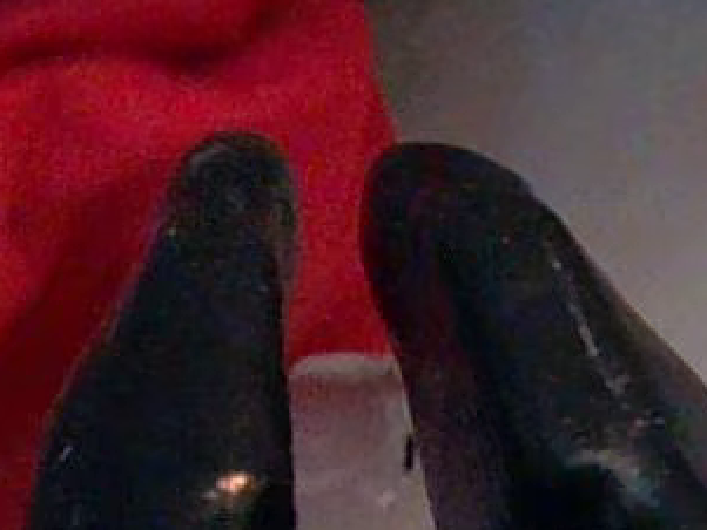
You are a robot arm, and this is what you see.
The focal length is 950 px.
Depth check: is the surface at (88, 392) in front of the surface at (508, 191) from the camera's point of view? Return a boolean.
true
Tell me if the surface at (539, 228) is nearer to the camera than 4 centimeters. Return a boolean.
false
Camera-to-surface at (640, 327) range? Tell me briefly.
It's about 7.0 centimeters away.
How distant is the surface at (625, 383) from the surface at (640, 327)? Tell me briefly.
Looks like 0.7 centimeters.
